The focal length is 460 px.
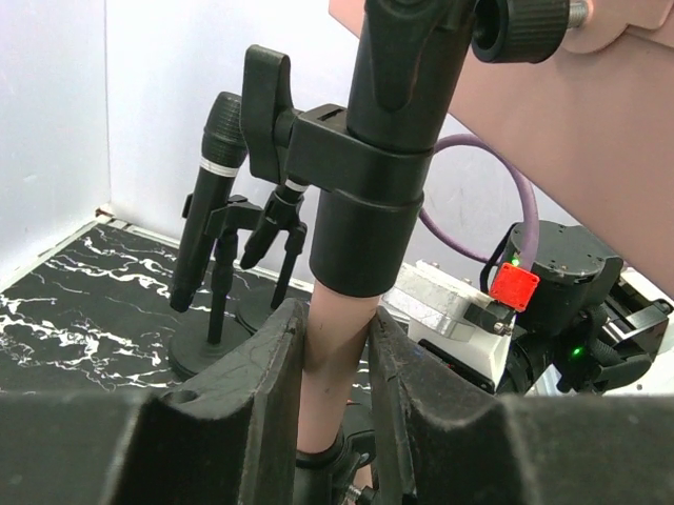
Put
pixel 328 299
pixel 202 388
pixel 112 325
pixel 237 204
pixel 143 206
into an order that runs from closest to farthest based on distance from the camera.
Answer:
pixel 202 388 < pixel 328 299 < pixel 237 204 < pixel 112 325 < pixel 143 206

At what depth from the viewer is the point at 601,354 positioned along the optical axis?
11.96 inches

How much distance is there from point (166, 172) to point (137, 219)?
12.3 cm

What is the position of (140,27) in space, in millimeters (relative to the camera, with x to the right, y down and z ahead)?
(-285, -327, 663)

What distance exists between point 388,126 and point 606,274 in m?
0.24

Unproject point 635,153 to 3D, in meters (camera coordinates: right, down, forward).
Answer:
(0.070, -0.023, 0.105)

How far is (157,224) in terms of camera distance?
0.83 m

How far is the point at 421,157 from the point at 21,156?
669 mm

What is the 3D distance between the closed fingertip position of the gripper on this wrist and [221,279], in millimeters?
399

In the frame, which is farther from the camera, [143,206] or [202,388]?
[143,206]

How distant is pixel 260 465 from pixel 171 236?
82.3 centimetres

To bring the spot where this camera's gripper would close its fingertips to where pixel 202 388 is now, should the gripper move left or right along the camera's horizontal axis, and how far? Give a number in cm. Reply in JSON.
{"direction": "left", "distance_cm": 2.3}

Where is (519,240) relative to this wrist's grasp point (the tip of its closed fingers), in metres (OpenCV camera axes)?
(0.106, -0.026, 0.112)

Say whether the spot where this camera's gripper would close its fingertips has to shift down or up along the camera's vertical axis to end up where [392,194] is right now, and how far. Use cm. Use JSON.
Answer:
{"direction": "up", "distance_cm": 3.2}

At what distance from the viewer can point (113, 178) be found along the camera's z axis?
2.617 feet

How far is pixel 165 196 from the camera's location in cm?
79.5

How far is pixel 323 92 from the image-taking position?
0.66 m

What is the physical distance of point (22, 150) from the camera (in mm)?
600

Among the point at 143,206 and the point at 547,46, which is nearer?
the point at 547,46

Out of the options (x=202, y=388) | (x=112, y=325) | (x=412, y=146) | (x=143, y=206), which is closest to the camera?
(x=202, y=388)

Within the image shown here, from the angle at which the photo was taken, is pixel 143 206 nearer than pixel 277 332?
No

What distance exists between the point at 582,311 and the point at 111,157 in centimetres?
75.7

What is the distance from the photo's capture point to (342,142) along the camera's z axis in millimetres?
103

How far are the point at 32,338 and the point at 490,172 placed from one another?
25.24 inches

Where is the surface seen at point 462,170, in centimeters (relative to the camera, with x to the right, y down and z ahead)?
(18.5, -12.0, 66.9)

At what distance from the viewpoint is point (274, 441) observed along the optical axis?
82mm

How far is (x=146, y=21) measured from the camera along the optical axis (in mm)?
657
